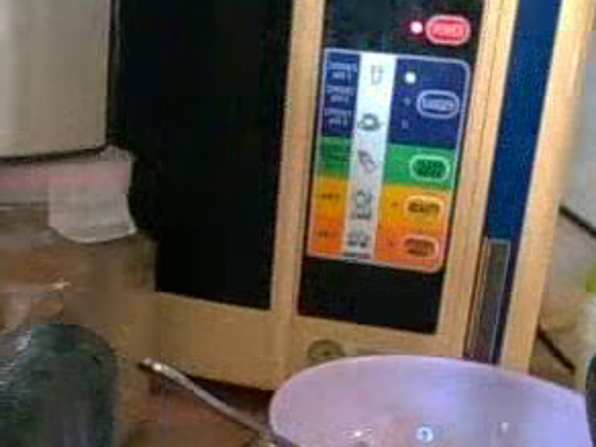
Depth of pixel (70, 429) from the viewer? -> 8.3 centimeters.
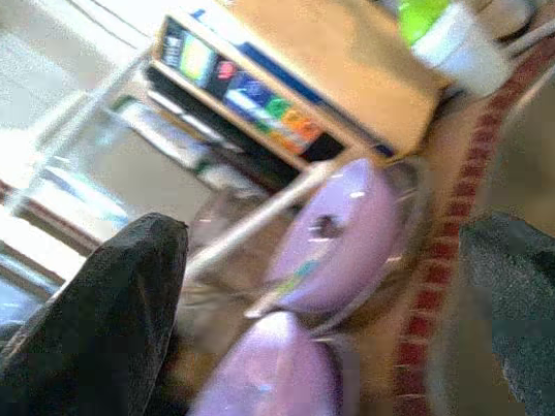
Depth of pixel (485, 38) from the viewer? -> 33.9 centimeters.
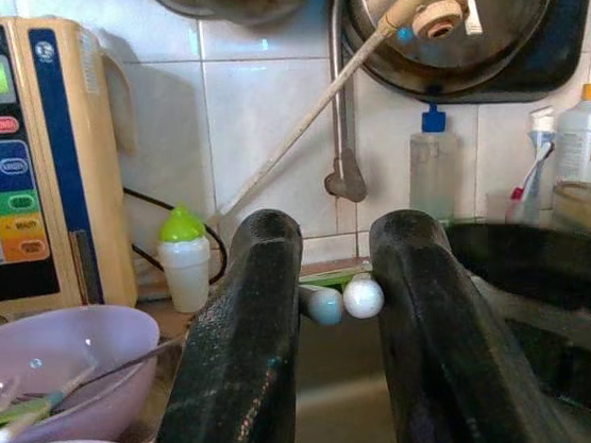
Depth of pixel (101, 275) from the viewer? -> 37.9 centimeters.
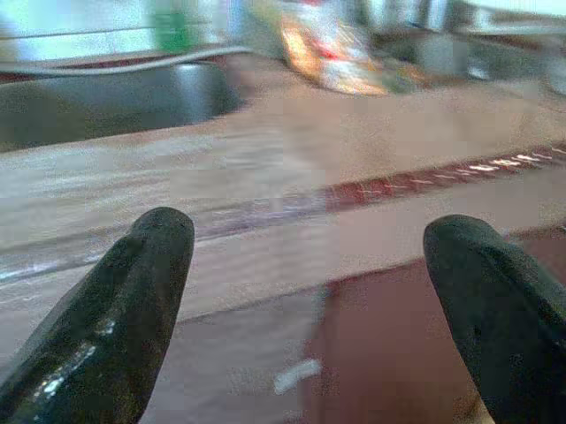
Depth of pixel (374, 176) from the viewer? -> 28.3 centimeters.
